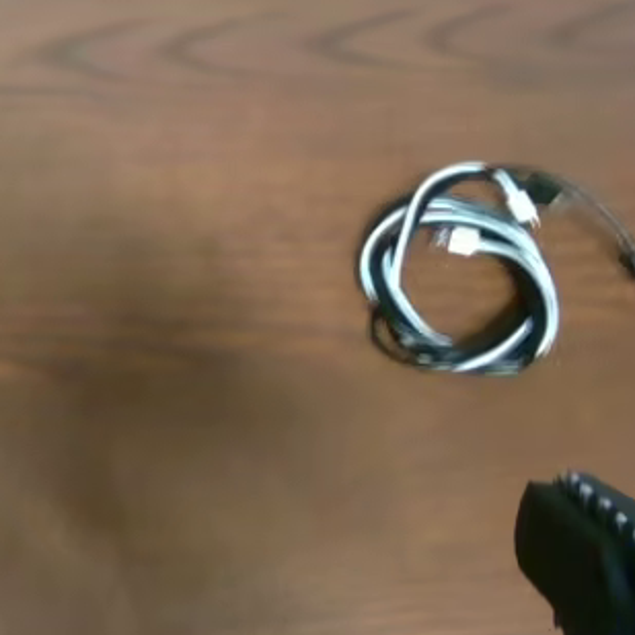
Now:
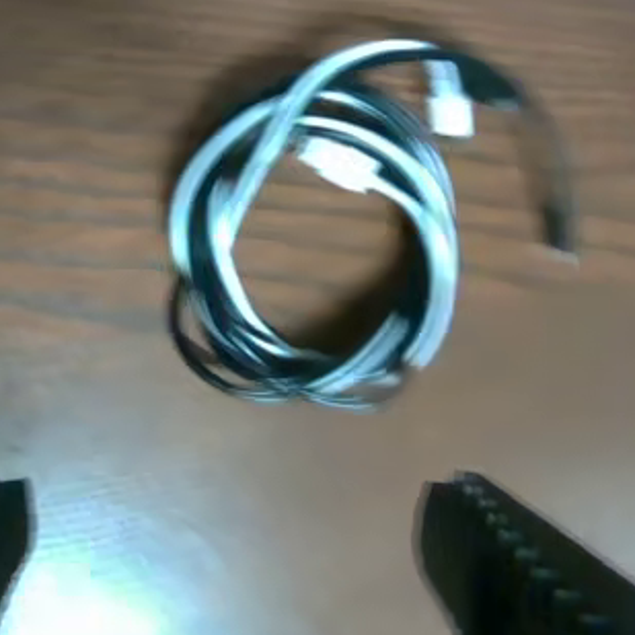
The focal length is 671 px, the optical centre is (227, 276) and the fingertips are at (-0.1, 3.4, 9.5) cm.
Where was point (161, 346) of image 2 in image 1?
[371, 352]
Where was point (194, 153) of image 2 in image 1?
[366, 240]
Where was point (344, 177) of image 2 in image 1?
[460, 247]
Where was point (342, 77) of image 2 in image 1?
[441, 190]
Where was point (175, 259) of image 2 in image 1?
[368, 297]
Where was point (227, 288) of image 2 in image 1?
[403, 309]
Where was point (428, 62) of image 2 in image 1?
[496, 180]
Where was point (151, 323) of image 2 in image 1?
[361, 338]
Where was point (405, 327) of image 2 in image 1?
[530, 324]
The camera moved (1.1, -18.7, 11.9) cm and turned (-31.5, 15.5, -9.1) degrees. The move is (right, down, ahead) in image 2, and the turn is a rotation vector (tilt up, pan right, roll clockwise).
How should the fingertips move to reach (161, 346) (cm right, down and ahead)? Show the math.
Match in image 1: (371, 352)
Lens distortion: small
Corrected for the turn = (371, 352) rotated by (31.5, -15.5, 9.1) degrees = (205, -27)
Shift in y = -27 - 346 = -373 px
Pixels from centre = -27 - 276 = -303 px
Depth = (focal length · move down - pixels from centre · move ahead) / shift = (671 · (-18.7) - (-303) · 11.9) / (-373) = (-12547.7 - (-3605.7)) / (-373) = -8942 / (-373) = 24.0 cm
Right of the camera = (x - centre x) · depth / focal length = (161 - 227) · 24.0 / 671 = -2.4 cm
Down from the camera = (y - centre y) · depth / focal length = (346 - 276) · 24.0 / 671 = 2.5 cm
Offset = (right, down, depth) - fingertips = (-2.4, 2.5, 24.0) - (-0.1, 3.4, 9.5) = (-2.3, -0.9, 14.5) cm
If I closed now, would that point be between the fingertips? no
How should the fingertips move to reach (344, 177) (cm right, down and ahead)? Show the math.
Match in image 1: (460, 247)
Lens distortion: small
Corrected for the turn = (460, 247) rotated by (31.5, -15.5, 9.1) degrees = (324, -130)
Shift in y = -130 - 177 = -307 px
Pixels from centre = -130 - 276 = -406 px
Depth = (focal length · move down - pixels from centre · move ahead) / shift = (671 · (-18.7) - (-406) · 11.9) / (-307) = (-12547.7 - (-4831.4)) / (-307) = -7716.3 / (-307) = 25.1 cm
Right of the camera = (x - centre x) · depth / focal length = (344 - 227) · 25.1 / 671 = 4.4 cm
Down from the camera = (y - centre y) · depth / focal length = (177 - 276) · 25.1 / 671 = -3.7 cm
Offset = (right, down, depth) - fingertips = (4.4, -3.7, 25.1) - (-0.1, 3.4, 9.5) = (4.5, -7.1, 15.6) cm
If I closed now, would that point be between the fingertips? no
